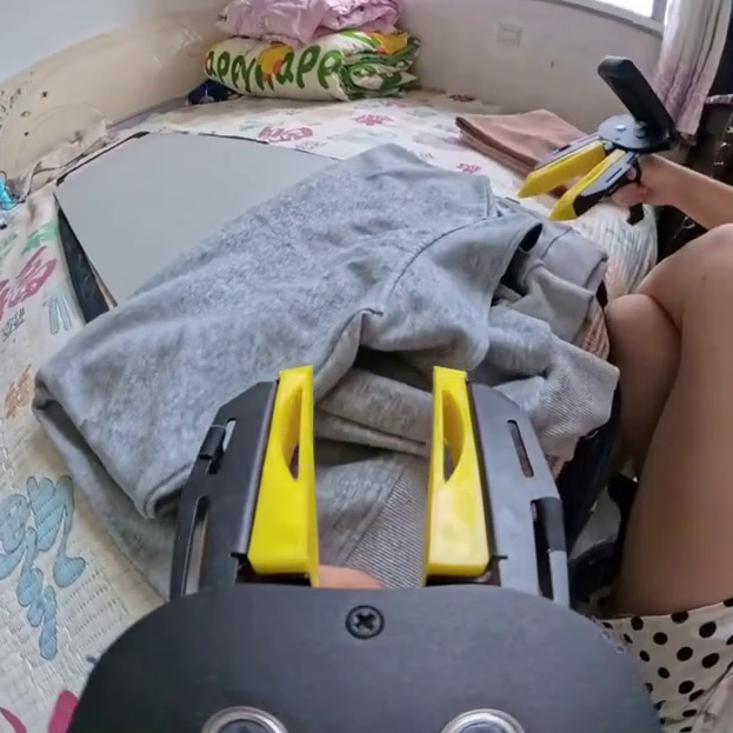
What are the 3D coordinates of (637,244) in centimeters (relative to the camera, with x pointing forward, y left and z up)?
(59.5, -64.3, 29.3)

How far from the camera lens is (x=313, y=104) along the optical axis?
1295 millimetres

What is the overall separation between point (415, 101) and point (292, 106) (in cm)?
61.8

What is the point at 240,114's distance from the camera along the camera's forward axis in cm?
121.6

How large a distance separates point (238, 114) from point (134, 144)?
1.643 ft

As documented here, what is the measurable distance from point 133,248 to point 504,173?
823 mm

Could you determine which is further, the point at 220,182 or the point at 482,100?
the point at 482,100

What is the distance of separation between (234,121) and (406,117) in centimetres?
71.6

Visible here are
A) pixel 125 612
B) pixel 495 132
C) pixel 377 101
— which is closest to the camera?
pixel 125 612

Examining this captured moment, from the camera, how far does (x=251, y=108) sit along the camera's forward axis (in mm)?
1310

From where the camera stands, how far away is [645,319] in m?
0.360

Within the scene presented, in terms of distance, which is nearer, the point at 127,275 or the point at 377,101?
the point at 127,275

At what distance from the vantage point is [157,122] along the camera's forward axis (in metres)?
1.377

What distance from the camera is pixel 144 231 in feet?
1.642

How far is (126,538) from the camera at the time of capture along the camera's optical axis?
22.0cm

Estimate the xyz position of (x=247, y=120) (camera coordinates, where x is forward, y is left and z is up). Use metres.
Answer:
(1.102, 0.501, 1.017)

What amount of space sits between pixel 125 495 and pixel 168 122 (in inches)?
78.17

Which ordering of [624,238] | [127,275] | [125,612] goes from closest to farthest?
[125,612]
[127,275]
[624,238]

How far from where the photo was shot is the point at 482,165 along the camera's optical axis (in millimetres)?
727

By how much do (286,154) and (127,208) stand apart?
0.386 meters

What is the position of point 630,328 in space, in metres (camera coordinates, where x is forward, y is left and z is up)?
(0.365, -0.361, 0.052)

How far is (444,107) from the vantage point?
1.282 metres
